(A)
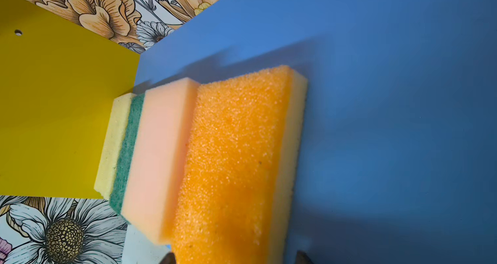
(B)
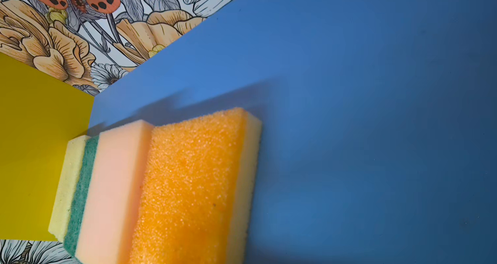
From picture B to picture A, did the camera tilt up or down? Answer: down
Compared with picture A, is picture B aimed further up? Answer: yes
